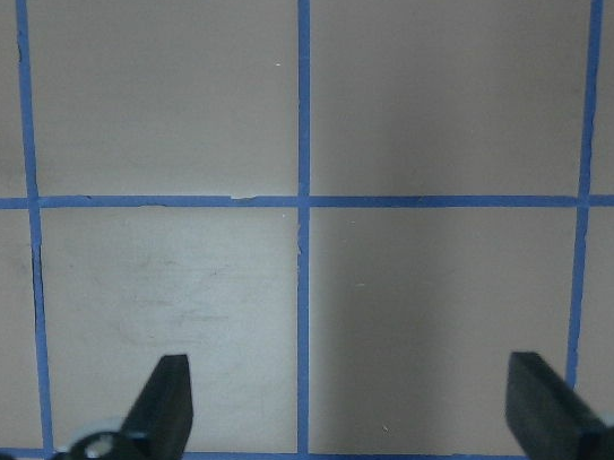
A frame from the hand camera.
Estimate the camera's range to point x=613, y=352.
about 46.2 cm
Estimate the distance between the camera and point x=186, y=240.
about 46.3 cm
Is point x=386, y=172 more distant from the camera than 90 cm? Yes or no?
no
From the camera, how far is point x=361, y=383?
about 47.3 cm
What's the camera depth reading for point x=245, y=35?
about 44.1 cm
How far does point x=214, y=235 lie from the point of view of this shot?
about 46.2 cm
Find the depth of point x=19, y=305.
about 47.5 cm
